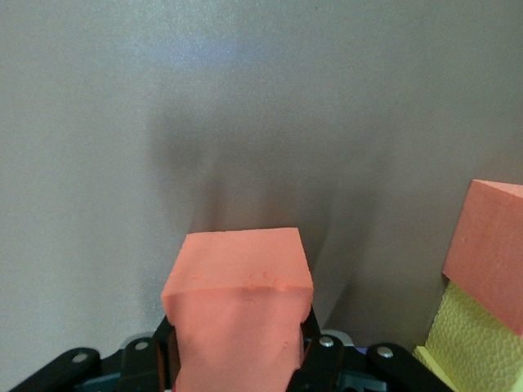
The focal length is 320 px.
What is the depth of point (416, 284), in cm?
20.1
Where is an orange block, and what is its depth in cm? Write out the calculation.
Location: (484, 263)
Edge pixels: (482, 180), (482, 305)
Apparent span = 305 − 180 = 125 px
Actual span ≈ 6.7 cm
Distance = focal length × actual span ÷ apparent span = 320 × 6.7 ÷ 125 = 17.2 cm
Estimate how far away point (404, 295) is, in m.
0.203
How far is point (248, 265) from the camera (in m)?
0.139
